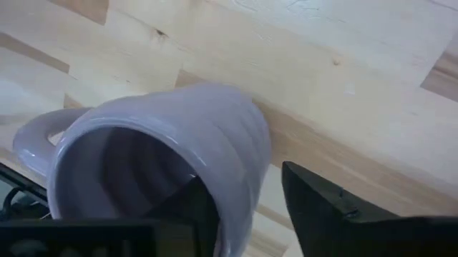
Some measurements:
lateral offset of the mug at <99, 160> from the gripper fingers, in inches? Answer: Roughly 2.9 in to the left.
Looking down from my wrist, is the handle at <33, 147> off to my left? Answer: yes
